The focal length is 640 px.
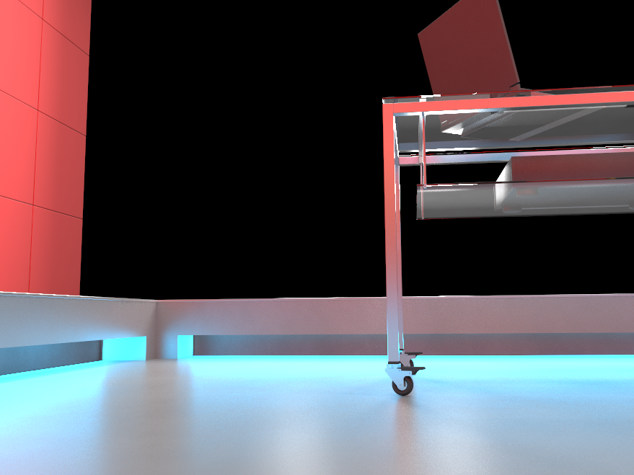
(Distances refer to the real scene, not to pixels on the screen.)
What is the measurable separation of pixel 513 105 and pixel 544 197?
30 cm

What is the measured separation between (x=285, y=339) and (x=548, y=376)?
4.47ft

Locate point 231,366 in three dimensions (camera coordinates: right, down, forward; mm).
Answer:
(-308, 464, 2313)

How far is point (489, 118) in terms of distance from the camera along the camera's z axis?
5.43ft

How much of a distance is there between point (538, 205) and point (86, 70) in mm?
3044

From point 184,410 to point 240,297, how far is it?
2.34m

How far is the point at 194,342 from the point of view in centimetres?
297

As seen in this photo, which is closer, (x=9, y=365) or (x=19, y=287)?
(x=9, y=365)

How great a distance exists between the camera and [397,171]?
79.2 inches

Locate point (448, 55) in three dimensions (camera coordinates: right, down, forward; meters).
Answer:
(0.36, -0.49, 1.71)

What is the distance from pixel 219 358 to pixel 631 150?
1.79m

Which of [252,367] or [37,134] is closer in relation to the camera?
[252,367]

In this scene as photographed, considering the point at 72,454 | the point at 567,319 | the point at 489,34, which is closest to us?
the point at 72,454

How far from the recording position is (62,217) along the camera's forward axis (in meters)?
3.56

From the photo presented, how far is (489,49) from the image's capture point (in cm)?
156

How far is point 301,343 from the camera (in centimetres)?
290

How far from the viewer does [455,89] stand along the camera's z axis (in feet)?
5.62

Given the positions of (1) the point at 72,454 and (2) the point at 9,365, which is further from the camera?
(2) the point at 9,365

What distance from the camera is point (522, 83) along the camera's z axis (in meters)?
3.48

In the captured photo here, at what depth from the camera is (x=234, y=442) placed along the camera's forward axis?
3.04ft

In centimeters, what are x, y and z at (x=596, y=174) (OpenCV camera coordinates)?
(69, -15, 156)

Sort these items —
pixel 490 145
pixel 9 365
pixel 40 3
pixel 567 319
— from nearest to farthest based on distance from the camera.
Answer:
pixel 490 145 < pixel 9 365 < pixel 567 319 < pixel 40 3

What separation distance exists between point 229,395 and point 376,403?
1.19ft
